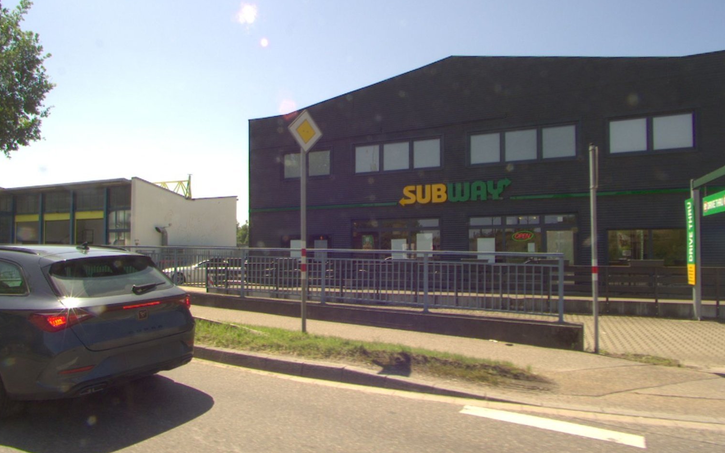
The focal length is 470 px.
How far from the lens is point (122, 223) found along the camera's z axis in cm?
2984

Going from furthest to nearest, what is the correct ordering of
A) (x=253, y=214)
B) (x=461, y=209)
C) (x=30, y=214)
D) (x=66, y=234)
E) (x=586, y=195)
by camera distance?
(x=66, y=234)
(x=30, y=214)
(x=253, y=214)
(x=461, y=209)
(x=586, y=195)

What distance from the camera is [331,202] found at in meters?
19.1

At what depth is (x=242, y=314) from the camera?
378 inches

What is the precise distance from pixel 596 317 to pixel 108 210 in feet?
93.5

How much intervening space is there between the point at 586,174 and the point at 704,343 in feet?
25.2

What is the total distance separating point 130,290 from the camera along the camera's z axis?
401cm

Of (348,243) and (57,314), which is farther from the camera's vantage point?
(348,243)

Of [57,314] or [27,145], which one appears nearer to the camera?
[57,314]

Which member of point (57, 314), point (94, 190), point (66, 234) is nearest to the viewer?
point (57, 314)

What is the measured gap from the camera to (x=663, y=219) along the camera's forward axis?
49.5ft

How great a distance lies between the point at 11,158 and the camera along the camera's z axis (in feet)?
42.8

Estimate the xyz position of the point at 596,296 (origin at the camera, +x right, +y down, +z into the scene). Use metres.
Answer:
(6.20, 1.81, 12.93)

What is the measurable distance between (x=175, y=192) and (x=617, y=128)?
87.3ft

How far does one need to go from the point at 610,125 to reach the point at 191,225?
89.1 feet

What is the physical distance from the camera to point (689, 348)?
878 centimetres

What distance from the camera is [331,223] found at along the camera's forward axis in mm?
19106

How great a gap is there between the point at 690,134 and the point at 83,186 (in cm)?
3223

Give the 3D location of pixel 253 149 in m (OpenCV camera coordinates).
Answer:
(-4.85, -3.26, 20.68)

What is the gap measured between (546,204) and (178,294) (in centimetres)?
1436

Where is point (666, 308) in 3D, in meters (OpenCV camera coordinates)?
(7.64, 2.00, 12.38)

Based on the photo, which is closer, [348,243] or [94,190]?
[348,243]

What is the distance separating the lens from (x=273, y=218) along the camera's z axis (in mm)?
20160
